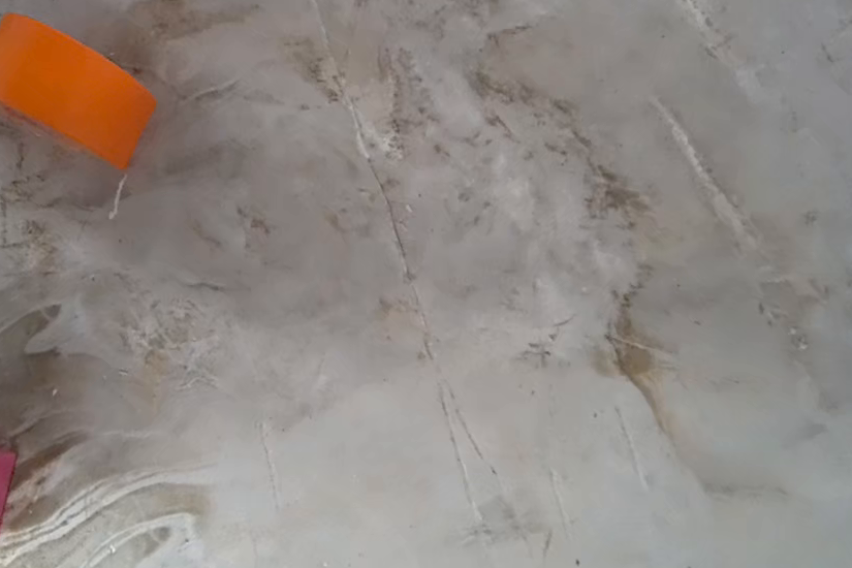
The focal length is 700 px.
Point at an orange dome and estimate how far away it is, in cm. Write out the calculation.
Position in the image: (63, 90)
Endpoints: (45, 129), (88, 46)
Apparent span = sqrt((88 - 45)**2 + (129 - 46)**2) = 93 px
Physical span ~ 3.3 cm
Depth = focal length * physical span / apparent span = 700 * 3.3 / 93 = 24.8 cm
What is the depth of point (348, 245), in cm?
28.0
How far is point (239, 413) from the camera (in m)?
0.274
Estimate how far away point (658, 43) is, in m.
0.286
